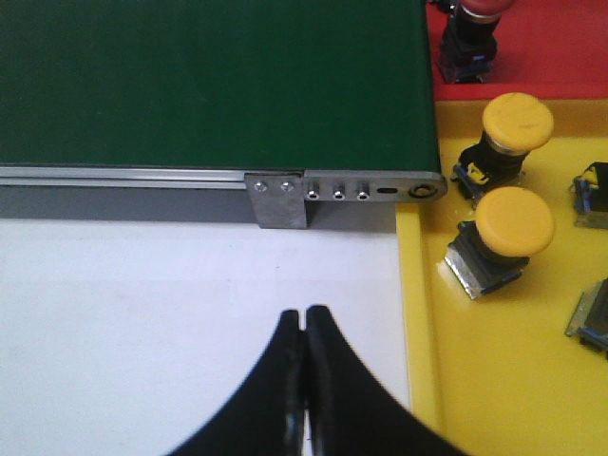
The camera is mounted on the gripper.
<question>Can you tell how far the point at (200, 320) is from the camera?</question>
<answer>0.300 metres</answer>
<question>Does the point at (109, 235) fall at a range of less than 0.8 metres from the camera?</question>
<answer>yes</answer>
